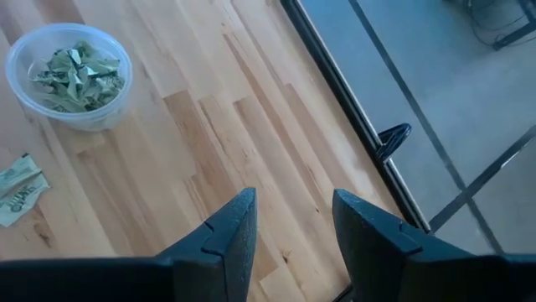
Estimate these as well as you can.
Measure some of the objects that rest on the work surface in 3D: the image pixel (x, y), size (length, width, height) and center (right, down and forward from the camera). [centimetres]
- clear plastic bowl: [28, 56], [10.6, 10.5, 8.4], [-21.3, -7.3, 31.7] cm

